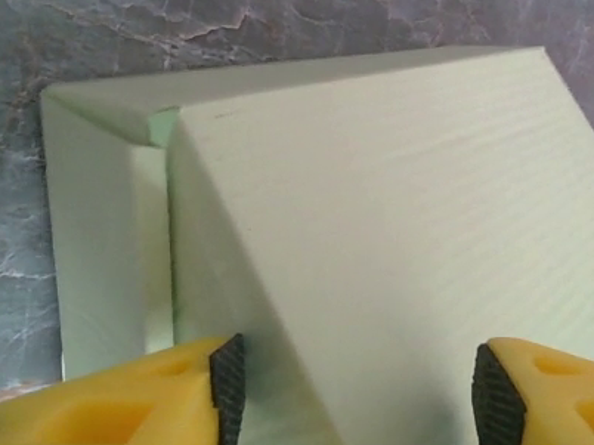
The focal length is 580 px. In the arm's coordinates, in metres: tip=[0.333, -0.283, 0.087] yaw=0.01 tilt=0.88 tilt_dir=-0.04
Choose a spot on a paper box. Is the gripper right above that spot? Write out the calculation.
Paper box: at (376, 238)
Going straight down, the gripper lands at: (360, 364)
Error right in the image ≈ 0.017 m
Error up in the image ≈ 0.011 m
Image right, in the arm's axes = (cos(yaw), sin(yaw)) = (cos(0.01), sin(0.01)) = (1.000, 0.010)
Image up, in the arm's axes = (-sin(yaw), cos(yaw)) = (-0.010, 1.000)
Move = error right × image right + error up × image up = 0.017 × (1.000, 0.010) + 0.011 × (-0.010, 1.000) = (0.017, 0.011) m
Goal = tip + move = (0.333, -0.283) + (0.017, 0.011) = (0.350, -0.272) m
Distance to move = √(0.017² + 0.011²) = 0.02025 m
Lined up (within 0.02 m)? 0.02025 ≥ 0.02, so no
